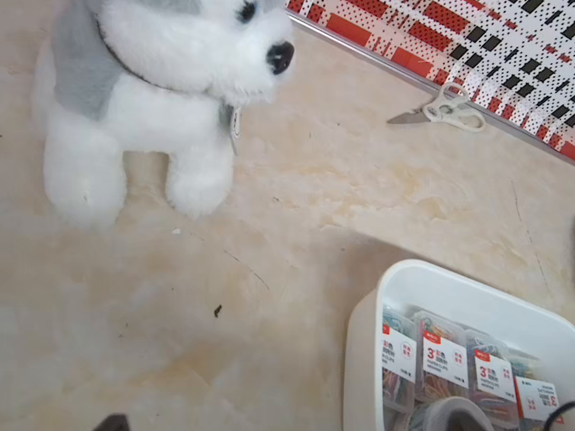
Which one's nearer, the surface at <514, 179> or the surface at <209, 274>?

the surface at <209, 274>

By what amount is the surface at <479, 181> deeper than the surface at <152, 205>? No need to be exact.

213 millimeters

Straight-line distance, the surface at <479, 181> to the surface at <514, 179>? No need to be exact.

81 millimeters

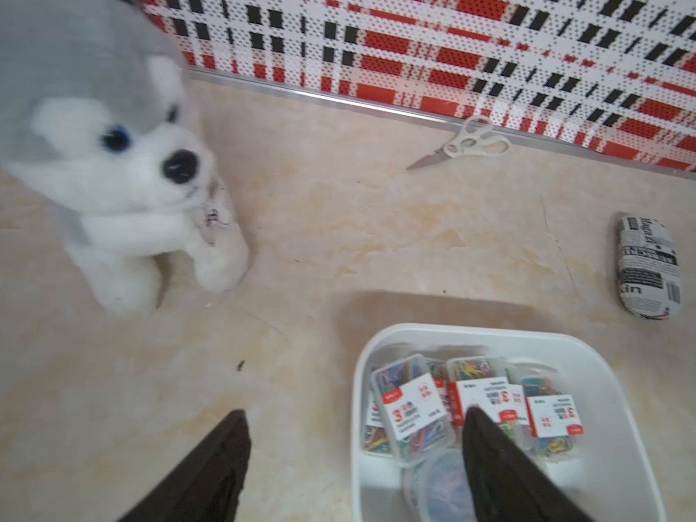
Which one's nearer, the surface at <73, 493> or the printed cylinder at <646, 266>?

the surface at <73, 493>

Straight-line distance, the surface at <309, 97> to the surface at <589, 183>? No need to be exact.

471 millimeters

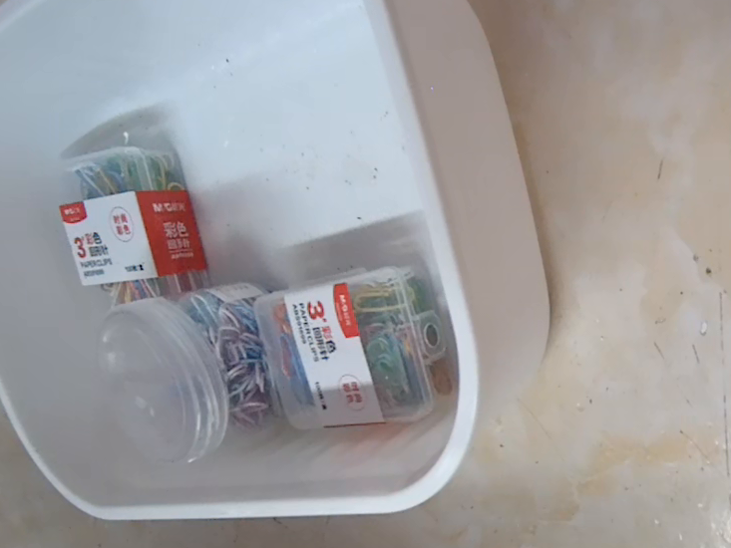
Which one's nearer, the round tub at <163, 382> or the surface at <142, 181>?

the round tub at <163, 382>

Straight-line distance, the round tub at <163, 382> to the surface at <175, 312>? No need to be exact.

25 millimeters

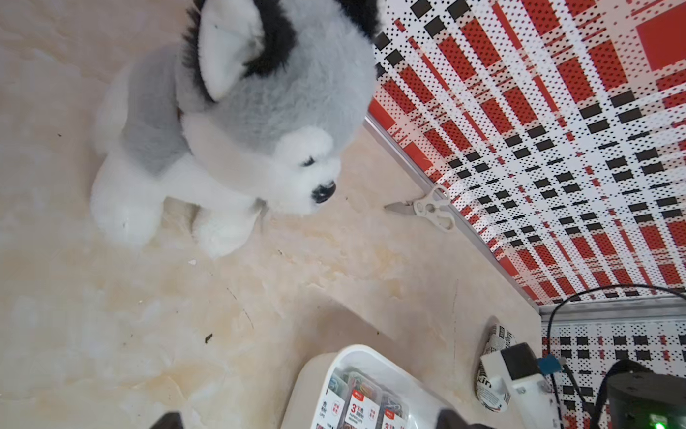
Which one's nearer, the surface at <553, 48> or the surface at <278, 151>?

the surface at <278, 151>

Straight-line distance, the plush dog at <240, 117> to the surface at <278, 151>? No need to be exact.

25 millimeters

